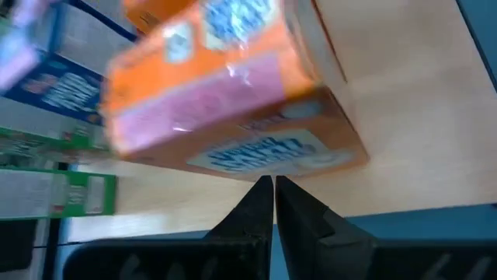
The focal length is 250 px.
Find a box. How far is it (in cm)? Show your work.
Position in the image: (42, 194)
Edge pixels: (58, 170), (58, 217)
Size in the image = 217 - 170 = 47 px
Physical size ≈ 4.0 cm
Distance = focal length · physical size / size in the image = 250 · 4.0 / 47 = 21.3 cm
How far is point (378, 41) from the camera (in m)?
0.17
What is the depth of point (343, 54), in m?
0.18
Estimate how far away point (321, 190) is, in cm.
16.5
